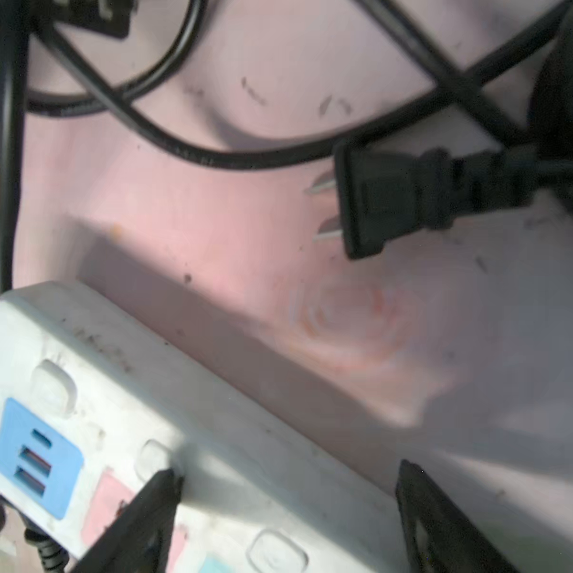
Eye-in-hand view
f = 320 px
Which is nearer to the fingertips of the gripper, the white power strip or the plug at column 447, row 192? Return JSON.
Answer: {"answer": "white power strip"}
